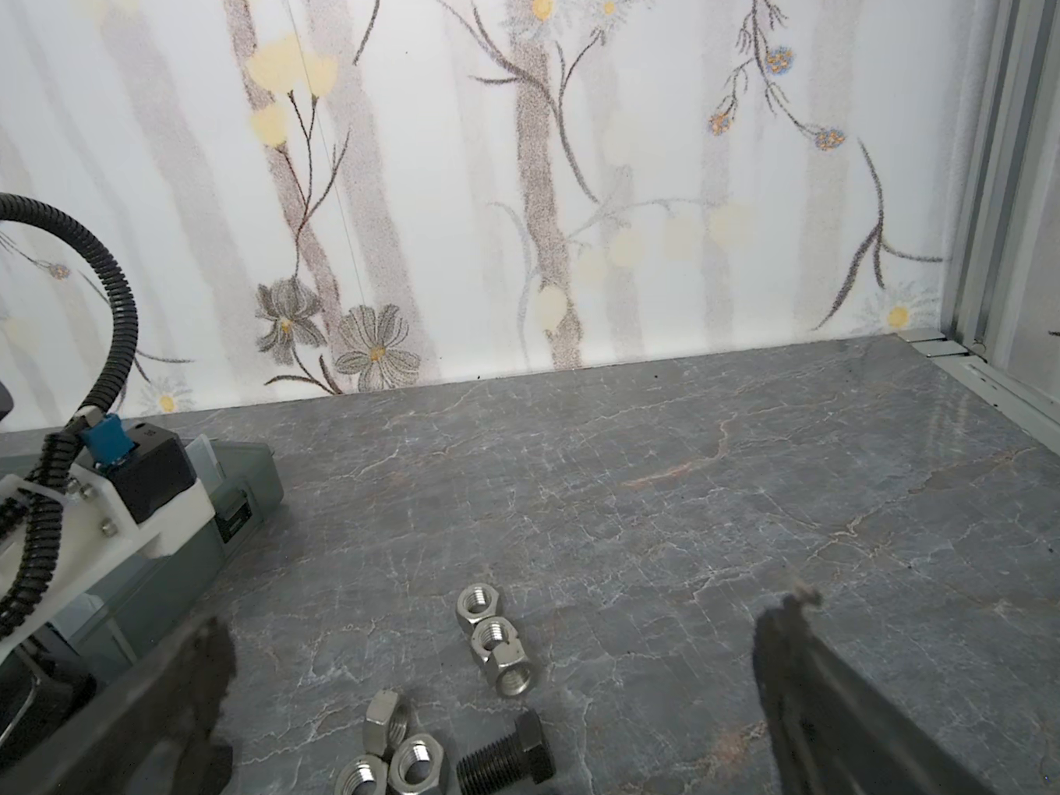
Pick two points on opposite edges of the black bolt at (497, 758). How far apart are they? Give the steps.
True size ≈ 4.2 cm
Edge pixels: (456, 771), (547, 743)
Size in the image = √((547 − 456)² + (771 − 743)²) = 95 px
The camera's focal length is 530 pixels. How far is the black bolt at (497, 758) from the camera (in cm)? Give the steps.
Depth = focal length × true size / size in the image = 530 × 4.2 / 95 = 23.4 cm
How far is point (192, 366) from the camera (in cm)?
63.7
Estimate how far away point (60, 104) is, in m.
0.53
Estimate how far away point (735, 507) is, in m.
0.35
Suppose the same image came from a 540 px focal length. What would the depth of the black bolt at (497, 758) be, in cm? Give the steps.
Depth = focal length × true size / size in the image = 540 × 4.2 / 95 = 23.9 cm
